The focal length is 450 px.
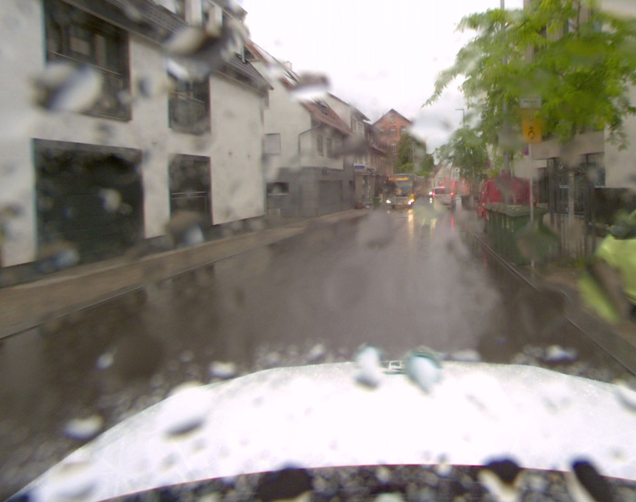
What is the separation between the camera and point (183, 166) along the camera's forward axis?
14.2 meters

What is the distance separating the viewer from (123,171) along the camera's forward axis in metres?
12.0

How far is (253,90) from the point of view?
18.2 m

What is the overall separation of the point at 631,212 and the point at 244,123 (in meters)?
15.1

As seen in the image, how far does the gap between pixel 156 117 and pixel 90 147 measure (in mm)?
2497

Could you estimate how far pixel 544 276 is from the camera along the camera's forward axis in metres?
7.53

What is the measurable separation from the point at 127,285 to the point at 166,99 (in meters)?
6.31

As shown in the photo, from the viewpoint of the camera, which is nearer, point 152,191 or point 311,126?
point 152,191

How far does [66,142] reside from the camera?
971 centimetres

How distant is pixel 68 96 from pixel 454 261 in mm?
8726

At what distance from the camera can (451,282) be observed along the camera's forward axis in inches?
288

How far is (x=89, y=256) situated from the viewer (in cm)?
1122

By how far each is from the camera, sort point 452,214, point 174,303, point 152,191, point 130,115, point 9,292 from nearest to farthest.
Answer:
point 9,292 → point 130,115 → point 152,191 → point 174,303 → point 452,214

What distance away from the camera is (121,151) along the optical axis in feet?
37.3

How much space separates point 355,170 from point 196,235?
27.4 meters

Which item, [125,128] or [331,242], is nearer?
[125,128]

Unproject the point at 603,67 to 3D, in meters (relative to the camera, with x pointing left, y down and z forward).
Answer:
(-4.51, -2.84, 6.24)

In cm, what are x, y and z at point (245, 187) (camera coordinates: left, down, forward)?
(263, -245, 1782)

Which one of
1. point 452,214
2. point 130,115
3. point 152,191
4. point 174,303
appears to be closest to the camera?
point 130,115

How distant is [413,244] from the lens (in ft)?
42.0

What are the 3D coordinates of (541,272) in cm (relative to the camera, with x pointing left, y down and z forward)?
(-385, 40, 737)

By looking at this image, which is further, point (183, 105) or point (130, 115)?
point (183, 105)

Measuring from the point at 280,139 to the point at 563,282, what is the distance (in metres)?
22.4
